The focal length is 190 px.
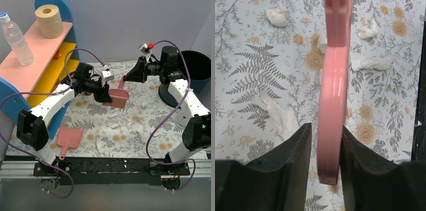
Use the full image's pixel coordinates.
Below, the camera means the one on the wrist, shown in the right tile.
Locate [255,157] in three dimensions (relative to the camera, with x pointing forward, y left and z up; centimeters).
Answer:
(31.9, 10.9, -8.7)

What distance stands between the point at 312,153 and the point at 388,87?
0.210m

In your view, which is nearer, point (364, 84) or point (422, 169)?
point (422, 169)

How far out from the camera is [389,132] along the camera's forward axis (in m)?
0.381

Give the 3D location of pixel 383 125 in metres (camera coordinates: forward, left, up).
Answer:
(0.381, -0.128, -0.041)

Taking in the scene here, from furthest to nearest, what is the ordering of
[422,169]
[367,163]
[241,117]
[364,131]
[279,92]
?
[364,131] → [279,92] → [241,117] → [367,163] → [422,169]

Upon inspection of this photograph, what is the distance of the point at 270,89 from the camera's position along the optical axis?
345mm

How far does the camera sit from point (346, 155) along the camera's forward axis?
92 millimetres

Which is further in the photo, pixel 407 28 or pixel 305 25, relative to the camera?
pixel 407 28

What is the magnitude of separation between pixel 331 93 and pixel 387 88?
328mm

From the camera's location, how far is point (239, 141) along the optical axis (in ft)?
1.045

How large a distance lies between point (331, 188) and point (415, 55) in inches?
13.52

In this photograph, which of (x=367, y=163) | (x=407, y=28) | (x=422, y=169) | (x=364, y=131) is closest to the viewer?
(x=422, y=169)

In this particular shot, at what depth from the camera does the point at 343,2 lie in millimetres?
91

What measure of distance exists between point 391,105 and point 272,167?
364 mm

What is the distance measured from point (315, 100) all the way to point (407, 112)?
0.201 meters

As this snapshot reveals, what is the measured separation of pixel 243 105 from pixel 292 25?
18.1 cm

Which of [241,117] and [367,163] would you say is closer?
[367,163]

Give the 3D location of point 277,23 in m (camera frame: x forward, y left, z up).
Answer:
(0.354, 0.080, 0.153)

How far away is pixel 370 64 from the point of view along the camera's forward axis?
0.373 meters

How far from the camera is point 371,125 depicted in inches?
14.77

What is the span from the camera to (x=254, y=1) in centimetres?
36.7

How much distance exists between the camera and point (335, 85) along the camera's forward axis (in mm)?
102
